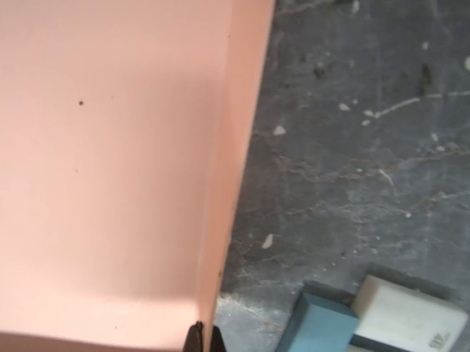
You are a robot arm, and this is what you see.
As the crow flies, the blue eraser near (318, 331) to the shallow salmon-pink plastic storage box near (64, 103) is 0.14 m.
